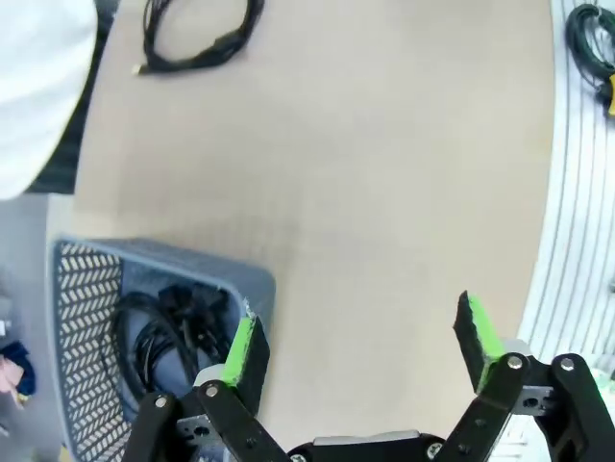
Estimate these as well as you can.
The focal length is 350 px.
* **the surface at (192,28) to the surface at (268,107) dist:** 16 centimetres.
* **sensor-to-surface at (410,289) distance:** 35 centimetres.
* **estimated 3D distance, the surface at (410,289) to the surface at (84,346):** 38 centimetres.
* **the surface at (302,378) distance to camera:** 38 centimetres.
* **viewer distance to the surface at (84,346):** 34 centimetres.
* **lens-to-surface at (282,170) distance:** 37 centimetres.
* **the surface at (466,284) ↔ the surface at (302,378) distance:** 21 centimetres.
